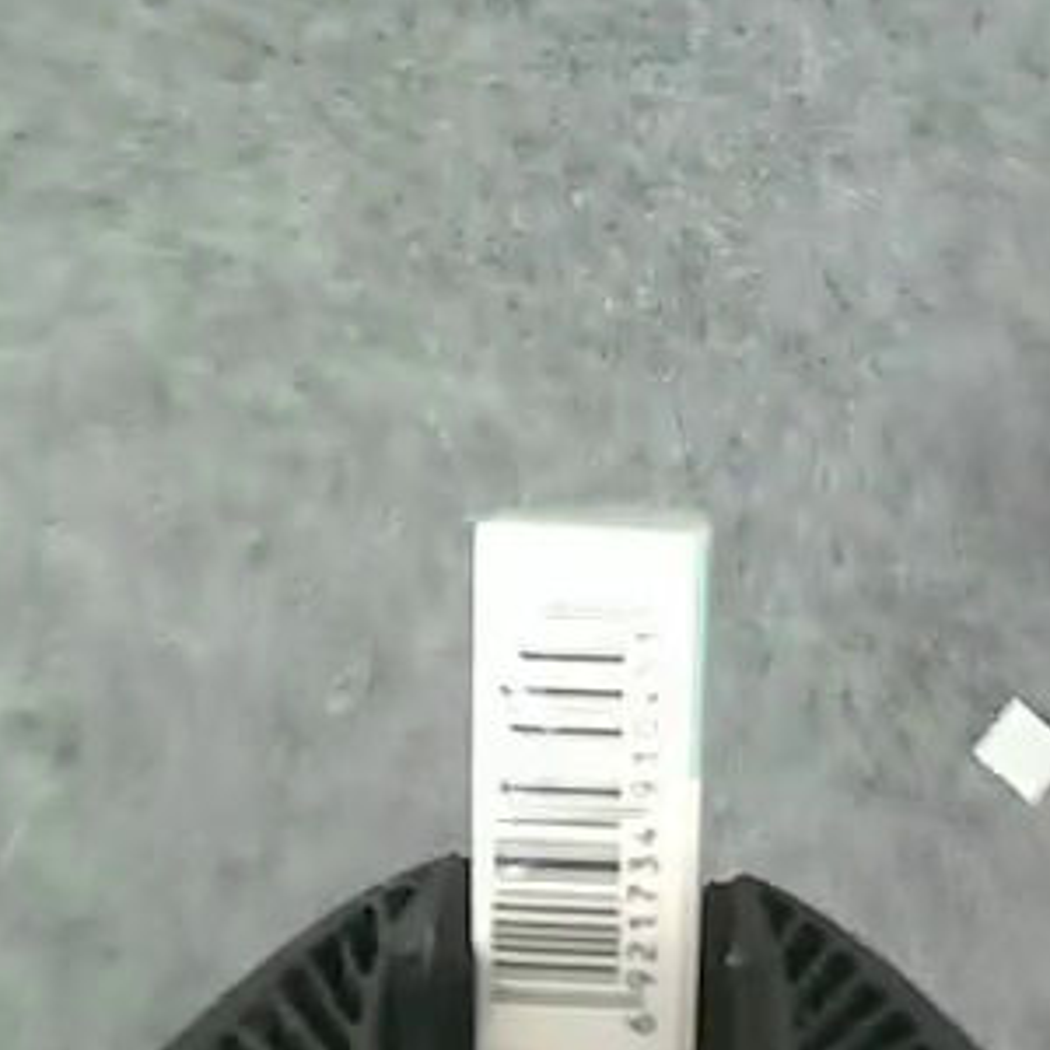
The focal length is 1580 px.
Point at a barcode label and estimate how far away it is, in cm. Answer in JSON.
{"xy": [593, 838], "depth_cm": 12.2}
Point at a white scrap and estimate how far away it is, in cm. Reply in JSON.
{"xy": [1027, 747], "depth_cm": 26.5}
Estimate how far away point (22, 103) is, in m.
0.282
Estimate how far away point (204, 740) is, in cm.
27.1
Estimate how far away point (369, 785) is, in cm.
26.9
